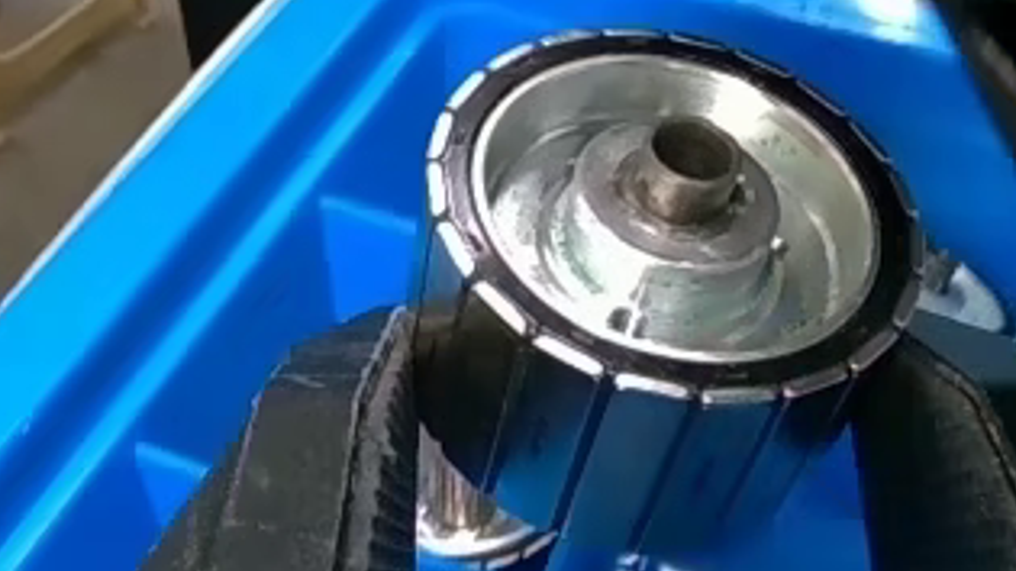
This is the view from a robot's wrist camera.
1. Ignoring the half of the frame that the flanged silver roller is in, which half remains to look at, left or right?
left
2. Suppose a robot must pull the flanged silver roller, not push it, so it ends up further off-centre in the image. Which side of the flanged silver roller should the gripper hold, right or left?
right
